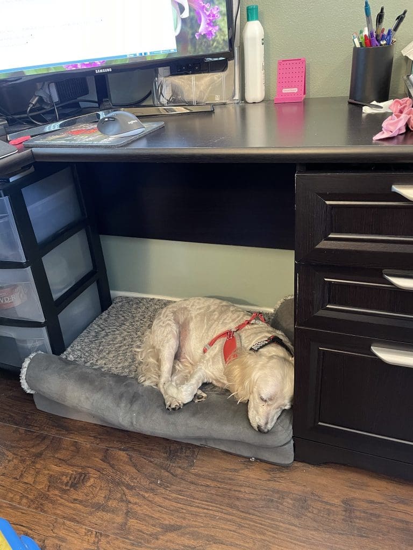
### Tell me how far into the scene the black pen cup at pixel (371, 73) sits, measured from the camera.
45.9 inches

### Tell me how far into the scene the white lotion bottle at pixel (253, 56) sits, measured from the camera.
50.7 inches

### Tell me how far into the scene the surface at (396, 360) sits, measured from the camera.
40.6 inches

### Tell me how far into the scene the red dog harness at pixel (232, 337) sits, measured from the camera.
51.3 inches

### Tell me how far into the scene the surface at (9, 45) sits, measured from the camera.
50.1 inches

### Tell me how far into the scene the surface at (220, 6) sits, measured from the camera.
47.7 inches

